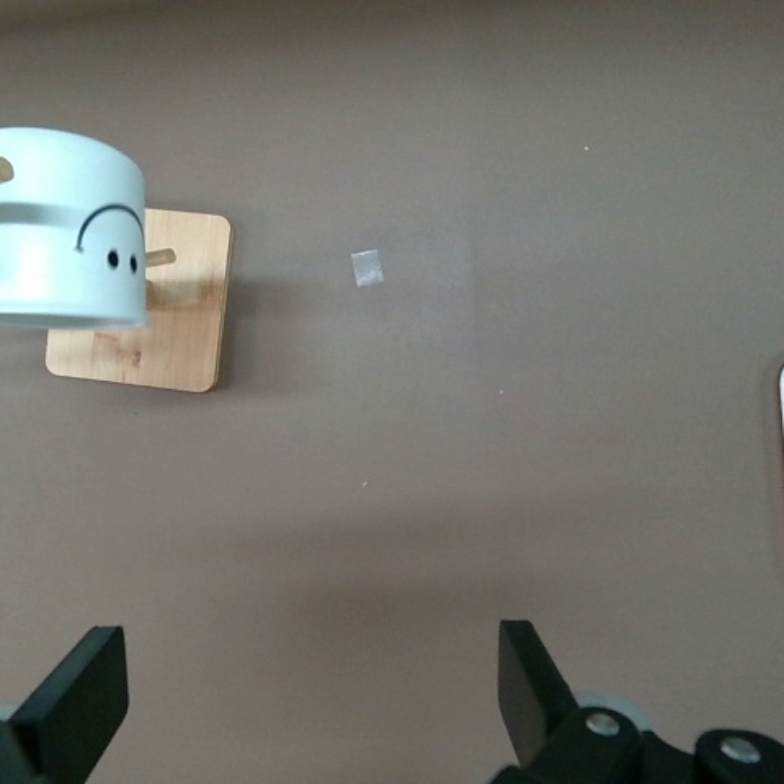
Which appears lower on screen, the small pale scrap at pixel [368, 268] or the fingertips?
In the frame, the fingertips appear lower than the small pale scrap at pixel [368, 268].
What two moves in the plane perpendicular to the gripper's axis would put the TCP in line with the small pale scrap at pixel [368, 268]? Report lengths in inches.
The in-plane displacement from the gripper axis to the small pale scrap at pixel [368, 268] amounts to 1 inch right and 6 inches up.
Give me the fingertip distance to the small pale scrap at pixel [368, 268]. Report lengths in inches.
approx 17 inches
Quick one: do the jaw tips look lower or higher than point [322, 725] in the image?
The jaw tips are higher in the image.
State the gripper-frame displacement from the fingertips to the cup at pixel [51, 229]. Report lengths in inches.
It's 5 inches left, 5 inches up and 5 inches forward.
